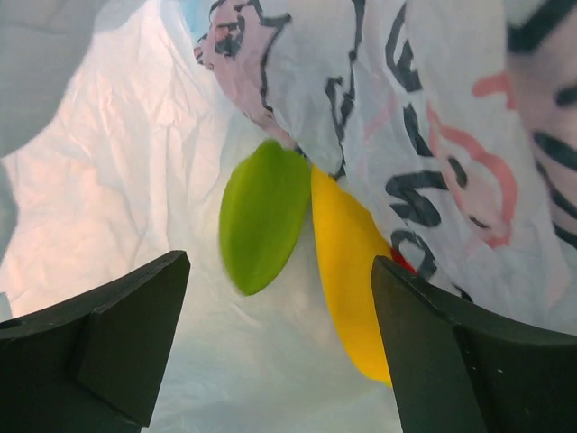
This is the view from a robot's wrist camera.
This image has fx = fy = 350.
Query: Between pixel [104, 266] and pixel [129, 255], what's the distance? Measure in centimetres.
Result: 3.7cm
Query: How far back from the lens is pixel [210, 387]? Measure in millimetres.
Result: 288mm
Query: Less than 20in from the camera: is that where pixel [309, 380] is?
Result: Yep
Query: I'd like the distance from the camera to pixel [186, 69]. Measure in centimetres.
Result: 31.4cm
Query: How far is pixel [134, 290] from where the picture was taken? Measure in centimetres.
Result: 10.1cm
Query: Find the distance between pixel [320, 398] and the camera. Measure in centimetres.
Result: 24.9cm
